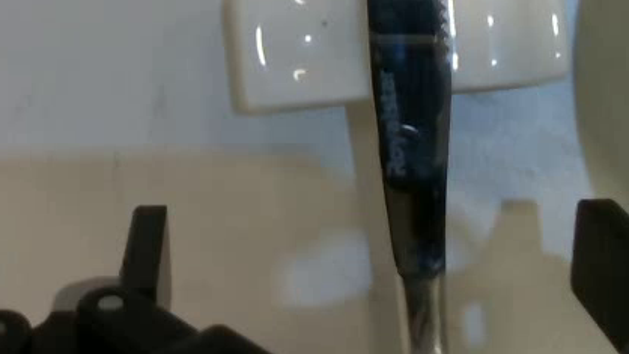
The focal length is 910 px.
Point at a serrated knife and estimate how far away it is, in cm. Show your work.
Position in the image: (404, 88)
Endpoints: (370, 63), (449, 58)
Apparent size = sqrt((449 - 370)**2 + (63 - 58)**2) = 79 px
Physical size ~ 1.7 cm
Depth = focal length * physical size / apparent size = 910 * 1.7 / 79 = 19.6 cm
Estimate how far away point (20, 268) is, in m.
0.232
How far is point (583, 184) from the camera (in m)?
0.219
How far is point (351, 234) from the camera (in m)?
0.224
